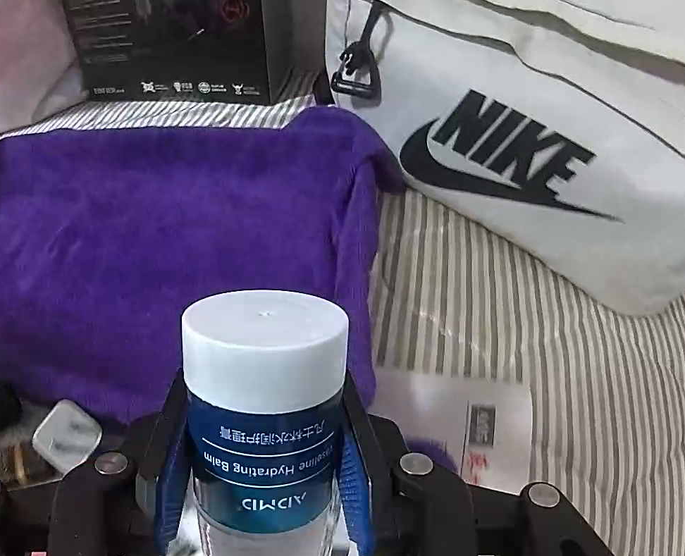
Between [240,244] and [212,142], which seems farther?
[212,142]

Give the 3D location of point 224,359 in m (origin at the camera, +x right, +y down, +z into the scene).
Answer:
(-0.022, 0.016, 0.080)

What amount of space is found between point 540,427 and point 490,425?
0.034 metres

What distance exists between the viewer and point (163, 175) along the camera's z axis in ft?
0.974

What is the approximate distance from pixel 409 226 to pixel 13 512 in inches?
10.46

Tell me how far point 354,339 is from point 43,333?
0.599 feet

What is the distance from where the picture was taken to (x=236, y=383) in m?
0.080

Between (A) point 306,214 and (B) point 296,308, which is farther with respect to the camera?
(A) point 306,214

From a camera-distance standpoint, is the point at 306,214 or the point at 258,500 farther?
the point at 306,214

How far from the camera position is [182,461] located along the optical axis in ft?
0.264

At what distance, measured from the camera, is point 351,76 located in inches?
10.49

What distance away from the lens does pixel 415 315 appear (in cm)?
24.2

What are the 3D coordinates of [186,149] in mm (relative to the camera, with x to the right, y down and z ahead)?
(-112, -95, 291)

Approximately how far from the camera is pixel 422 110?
250 mm

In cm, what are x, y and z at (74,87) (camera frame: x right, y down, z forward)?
(-28.4, -21.2, 37.2)

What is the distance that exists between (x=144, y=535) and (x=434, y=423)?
162 millimetres

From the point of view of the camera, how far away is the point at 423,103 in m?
0.247

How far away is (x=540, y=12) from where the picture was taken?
19.6 centimetres

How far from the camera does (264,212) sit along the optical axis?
279 millimetres

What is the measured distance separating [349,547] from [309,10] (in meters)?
0.441

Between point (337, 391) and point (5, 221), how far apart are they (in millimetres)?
326

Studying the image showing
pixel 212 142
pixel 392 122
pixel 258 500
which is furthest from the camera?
pixel 212 142

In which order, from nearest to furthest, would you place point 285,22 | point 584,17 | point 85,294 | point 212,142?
point 584,17
point 85,294
point 212,142
point 285,22
